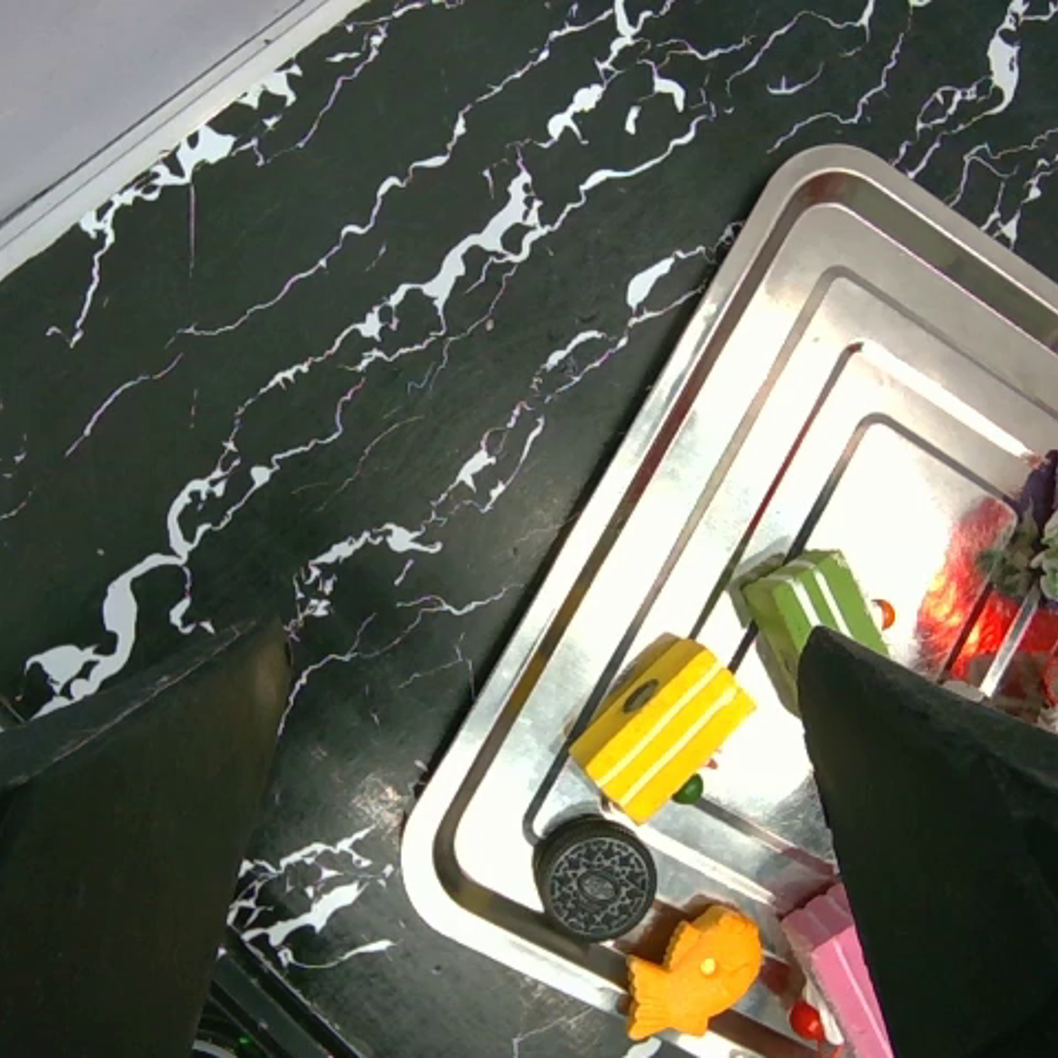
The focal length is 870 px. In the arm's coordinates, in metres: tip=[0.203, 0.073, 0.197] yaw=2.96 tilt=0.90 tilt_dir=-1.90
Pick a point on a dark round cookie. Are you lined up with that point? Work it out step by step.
Dark round cookie: pixel (596, 876)
Where the gripper would land if lowered straight down: (455, 590)
Gap right in the picture ≈ 0.052 m
Gap up in the picture ≈ -0.107 m
Picture right, in the arm's axes = (cos(yaw), sin(yaw)) = (cos(2.96), sin(2.96)) = (-0.984, 0.181)
Picture up, in the arm's axes = (-sin(yaw), cos(yaw)) = (-0.181, -0.984)
Move = gap right × picture right + gap up × picture up = 0.052 × (-0.984, 0.181) + (-0.107) × (-0.181, -0.984) = (-0.032, 0.115) m
Target = tip + move = (0.203, 0.073) + (-0.032, 0.115) = (0.171, 0.188) m
Length of the move = √((-0.032)² + 0.115²) = 0.119 m
Lined up (within 0.02 m)? 0.119 ≥ 0.02, so no
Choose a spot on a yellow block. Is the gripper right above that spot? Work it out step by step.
Yellow block: pixel (660, 728)
Where the gripper would land if lowered straight down: (455, 590)
Gap right in the picture ≈ 0.072 m
Gap up in the picture ≈ -0.049 m
Picture right, in the arm's axes = (cos(yaw), sin(yaw)) = (cos(2.96), sin(2.96)) = (-0.984, 0.181)
Picture up, in the arm's axes = (-sin(yaw), cos(yaw)) = (-0.181, -0.984)
Move = gap right × picture right + gap up × picture up = 0.072 × (-0.984, 0.181) + (-0.049) × (-0.181, -0.984) = (-0.062, 0.061) m
Target = tip + move = (0.203, 0.073) + (-0.062, 0.061) = (0.141, 0.134) m
Length of the move = √((-0.062)² + 0.061²) = 0.087 m
Lined up (within 0.02 m)? 0.087 ≥ 0.02, so no
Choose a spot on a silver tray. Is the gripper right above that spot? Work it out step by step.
Silver tray: pixel (869, 373)
Where the gripper would land if lowered straight down: (455, 590)
Gap right in the picture ≈ 0.170 m
Gap up in the picture ≈ 0.090 m
Picture right, in the arm's axes = (cos(yaw), sin(yaw)) = (cos(2.96), sin(2.96)) = (-0.984, 0.181)
Picture up, in the arm's axes = (-sin(yaw), cos(yaw)) = (-0.181, -0.984)
Move = gap right × picture right + gap up × picture up = 0.170 × (-0.984, 0.181) + 0.090 × (-0.181, -0.984) = (-0.184, -0.058) m
Target = tip + move = (0.203, 0.073) + (-0.184, -0.058) = (0.019, 0.015) m
Length of the move = √((-0.184)² + (-0.058)²) = 0.193 m
Lined up (within 0.02 m)? 0.193 ≥ 0.02, so no
